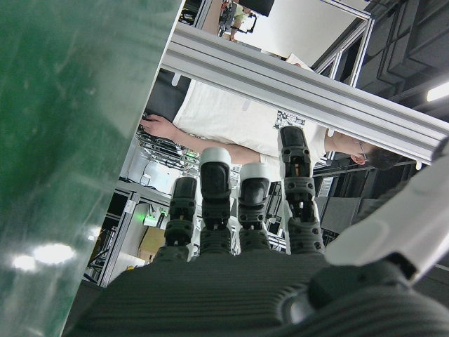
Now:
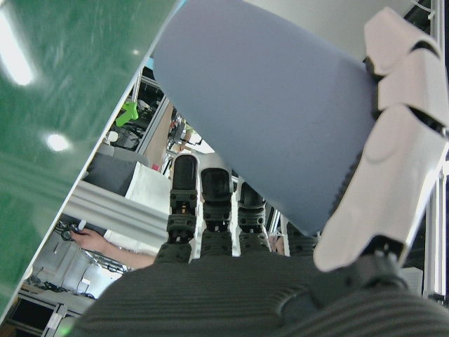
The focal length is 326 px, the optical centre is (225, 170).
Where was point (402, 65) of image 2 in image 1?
out of view
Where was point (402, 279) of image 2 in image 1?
on the gripper
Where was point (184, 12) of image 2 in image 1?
out of view
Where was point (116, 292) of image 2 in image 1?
on the gripper
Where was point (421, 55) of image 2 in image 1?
out of view
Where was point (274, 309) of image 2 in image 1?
on the gripper
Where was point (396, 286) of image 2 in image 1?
on the gripper
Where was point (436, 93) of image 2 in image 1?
out of view
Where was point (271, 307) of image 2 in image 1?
on the gripper
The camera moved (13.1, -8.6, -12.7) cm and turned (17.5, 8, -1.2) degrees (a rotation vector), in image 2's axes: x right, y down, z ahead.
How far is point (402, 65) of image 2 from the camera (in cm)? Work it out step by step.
Match in image 1: out of view, so can't triangulate
Depth ≈ 8.5 cm
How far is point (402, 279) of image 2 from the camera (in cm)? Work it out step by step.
Match in image 1: it moves with the camera, so can't triangulate
Depth ≈ 7.1 cm
